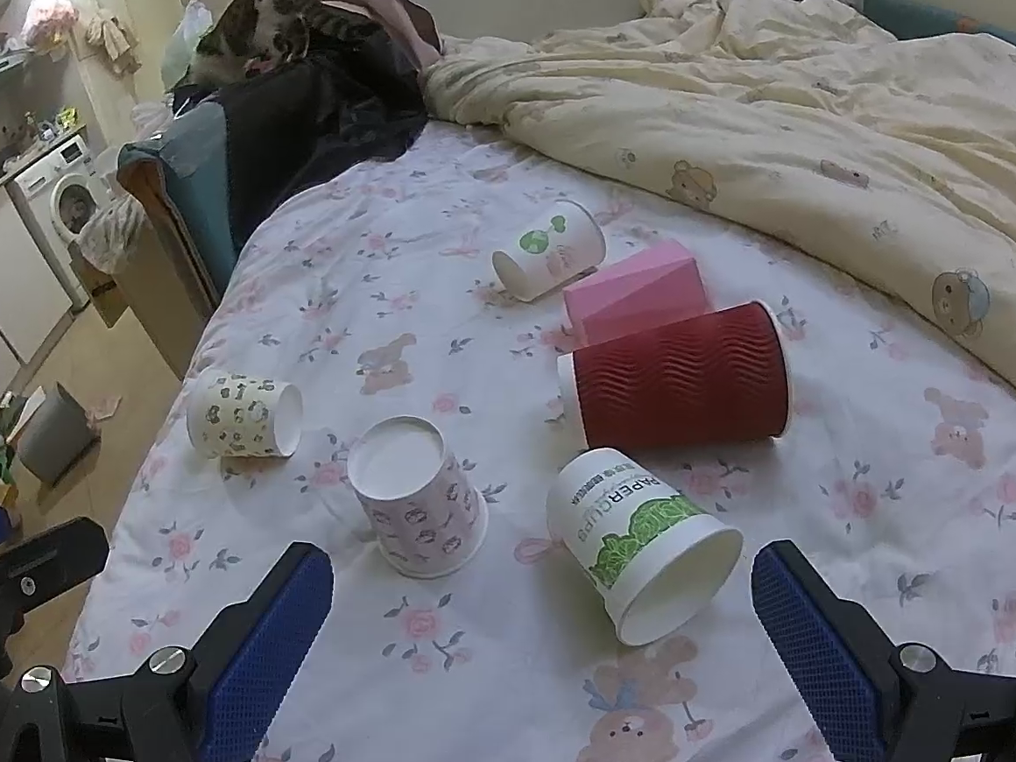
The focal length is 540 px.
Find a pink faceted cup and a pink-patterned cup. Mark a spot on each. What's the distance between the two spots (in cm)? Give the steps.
Pink faceted cup: at (634, 297), depth ≈ 37.7 cm
Pink-patterned cup: at (419, 507), depth ≈ 25.1 cm
Gap across the image ≈ 17.6 cm
Depth gap = 37.7 − 25.1 = 12.6 cm
Total distance = √(gap across the image² + depth gap²) = √(17.6² + 12.6²) = 21.6 cm
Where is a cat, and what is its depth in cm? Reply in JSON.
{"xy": [257, 25], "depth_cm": 73.0}
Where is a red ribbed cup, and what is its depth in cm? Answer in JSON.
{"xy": [678, 376], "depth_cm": 28.7}
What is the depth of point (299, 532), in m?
0.311
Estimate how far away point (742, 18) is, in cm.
86.0
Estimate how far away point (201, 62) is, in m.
0.765
